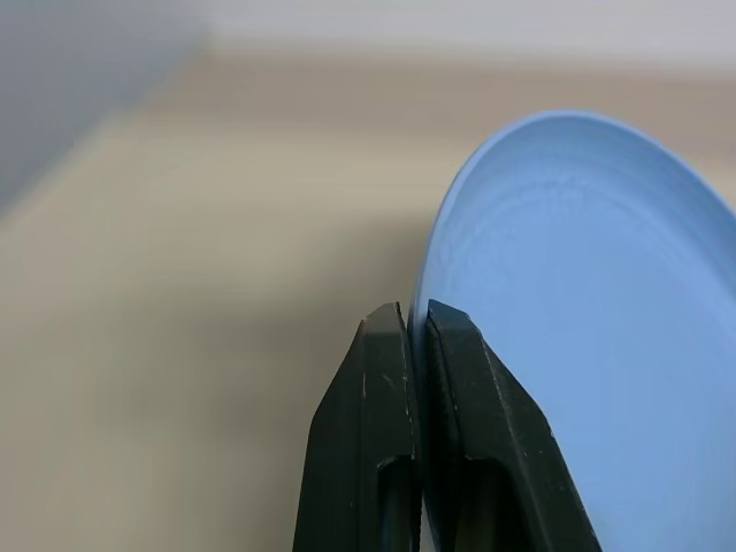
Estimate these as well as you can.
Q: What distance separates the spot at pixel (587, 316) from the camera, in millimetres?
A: About 153 millimetres
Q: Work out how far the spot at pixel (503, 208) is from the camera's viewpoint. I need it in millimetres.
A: About 142 millimetres
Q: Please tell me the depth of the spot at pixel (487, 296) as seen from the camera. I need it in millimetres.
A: About 129 millimetres
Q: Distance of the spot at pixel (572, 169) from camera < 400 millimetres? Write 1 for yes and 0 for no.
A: 1
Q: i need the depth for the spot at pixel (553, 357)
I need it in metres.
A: About 0.136 metres
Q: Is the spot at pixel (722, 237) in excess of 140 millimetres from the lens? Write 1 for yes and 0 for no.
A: 1
